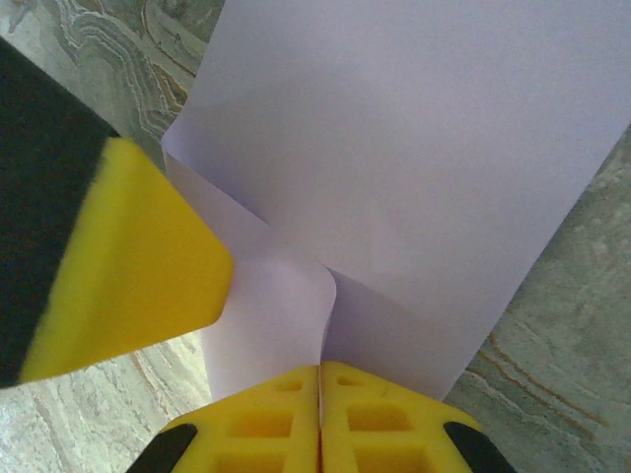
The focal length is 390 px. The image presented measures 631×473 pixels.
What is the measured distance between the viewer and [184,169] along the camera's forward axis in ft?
0.36

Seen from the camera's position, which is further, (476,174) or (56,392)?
(56,392)

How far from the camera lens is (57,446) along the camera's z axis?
14.1cm

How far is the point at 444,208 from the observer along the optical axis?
0.270 feet

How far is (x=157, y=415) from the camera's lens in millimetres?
120

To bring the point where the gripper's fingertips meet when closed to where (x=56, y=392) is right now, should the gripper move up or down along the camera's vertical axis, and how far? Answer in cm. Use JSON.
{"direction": "down", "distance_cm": 2.2}

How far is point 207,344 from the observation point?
11.0 centimetres

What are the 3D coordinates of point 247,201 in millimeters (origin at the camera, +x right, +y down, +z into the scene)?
(-18, -9, 102)

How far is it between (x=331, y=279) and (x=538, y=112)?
0.06 metres

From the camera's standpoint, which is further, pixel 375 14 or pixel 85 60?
pixel 85 60

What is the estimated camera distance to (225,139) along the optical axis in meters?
0.10

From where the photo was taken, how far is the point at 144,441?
12.3cm

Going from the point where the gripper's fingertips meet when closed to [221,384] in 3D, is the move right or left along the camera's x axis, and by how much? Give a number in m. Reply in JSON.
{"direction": "left", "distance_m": 0.028}

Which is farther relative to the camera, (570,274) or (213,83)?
(213,83)

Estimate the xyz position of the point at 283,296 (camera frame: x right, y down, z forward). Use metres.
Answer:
(-0.009, 0.015, 0.099)

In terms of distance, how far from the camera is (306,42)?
94 millimetres

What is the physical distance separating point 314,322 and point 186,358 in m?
0.04

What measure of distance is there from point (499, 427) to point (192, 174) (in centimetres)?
9.8

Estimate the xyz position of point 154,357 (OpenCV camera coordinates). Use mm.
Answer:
(-51, 38, 119)

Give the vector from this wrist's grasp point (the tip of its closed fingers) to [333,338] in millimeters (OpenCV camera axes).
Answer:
(3, -11, 1)

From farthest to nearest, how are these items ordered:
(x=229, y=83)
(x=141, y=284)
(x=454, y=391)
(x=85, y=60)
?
(x=85, y=60)
(x=229, y=83)
(x=454, y=391)
(x=141, y=284)

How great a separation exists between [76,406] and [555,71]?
0.17 meters

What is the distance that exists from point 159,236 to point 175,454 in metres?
0.03

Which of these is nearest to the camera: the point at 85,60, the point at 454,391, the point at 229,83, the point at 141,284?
the point at 141,284

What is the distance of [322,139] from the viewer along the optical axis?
0.09 m

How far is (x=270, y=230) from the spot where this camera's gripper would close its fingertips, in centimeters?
4.0
